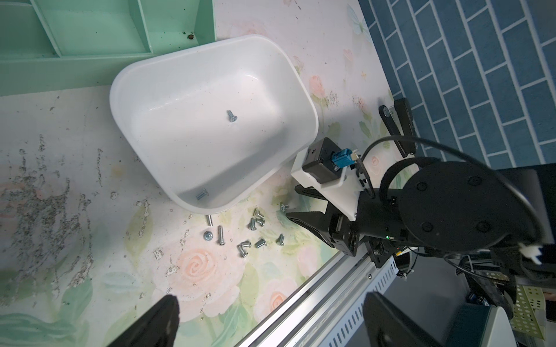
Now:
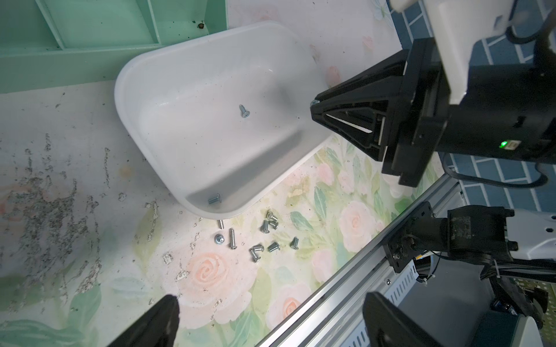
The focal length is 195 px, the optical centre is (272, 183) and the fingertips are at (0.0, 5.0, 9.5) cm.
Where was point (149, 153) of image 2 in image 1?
[142, 153]
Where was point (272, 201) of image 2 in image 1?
[258, 200]
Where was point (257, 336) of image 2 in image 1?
[245, 328]
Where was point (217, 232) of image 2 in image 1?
[206, 229]
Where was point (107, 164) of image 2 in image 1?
[100, 164]
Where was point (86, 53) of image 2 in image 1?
[81, 60]
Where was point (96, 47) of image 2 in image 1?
[91, 55]
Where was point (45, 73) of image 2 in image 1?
[41, 78]
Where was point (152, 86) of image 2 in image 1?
[145, 91]
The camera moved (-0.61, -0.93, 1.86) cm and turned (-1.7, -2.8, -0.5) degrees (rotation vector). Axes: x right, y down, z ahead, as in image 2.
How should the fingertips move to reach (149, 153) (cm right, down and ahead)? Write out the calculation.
Same point in image 1: (142, 153)
Lens distortion: small
With the camera's turn undone = (142, 153) rotated by (1.7, 2.8, 0.5) degrees = (155, 147)
Disparity in x = 155 - 149 = 6 px, too small to triangulate
Estimated depth ~ 16.7 cm
Right of the camera ~ -10.5 cm
Down from the camera ~ -2.4 cm
Offset = (right, down, depth) - fingertips = (-10.5, -2.4, 16.7) - (0.0, 5.0, 9.5) = (-10.5, -7.4, 7.2) cm
Between the fingers? no
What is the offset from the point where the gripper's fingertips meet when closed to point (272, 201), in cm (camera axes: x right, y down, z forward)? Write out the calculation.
Same point in image 1: (258, 200)
Lens distortion: small
With the camera's turn undone = (258, 200) rotated by (1.7, 2.8, 0.5) degrees = (267, 194)
Disparity in y = 194 - 201 = -7 px, too small to triangulate
Estimated depth ~ 28.8 cm
Right of the camera ~ -0.1 cm
Down from the camera ~ 2.5 cm
Offset = (right, down, depth) - fingertips = (-0.1, 2.5, 28.8) - (0.0, 5.0, 9.5) = (-0.1, -2.5, 19.3) cm
Between the fingers? no
